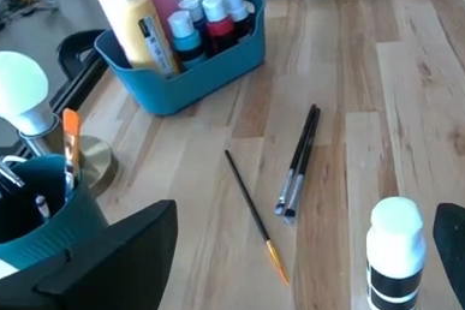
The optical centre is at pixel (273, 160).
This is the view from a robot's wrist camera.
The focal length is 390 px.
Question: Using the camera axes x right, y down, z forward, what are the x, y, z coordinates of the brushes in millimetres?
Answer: (22, 4, 386)

